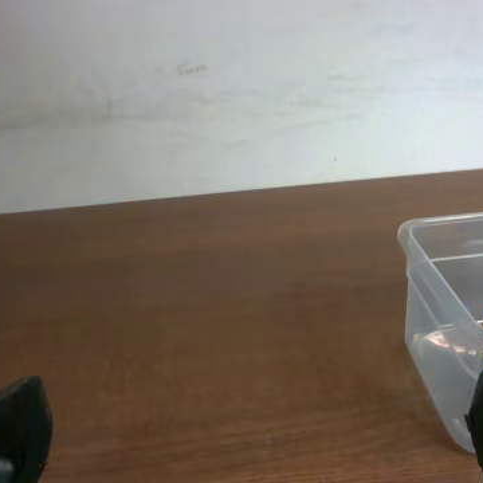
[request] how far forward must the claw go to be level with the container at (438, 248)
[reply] ~0.211 meters
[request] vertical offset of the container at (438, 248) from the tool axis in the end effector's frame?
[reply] down: 0.071 meters
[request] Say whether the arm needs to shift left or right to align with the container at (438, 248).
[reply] right
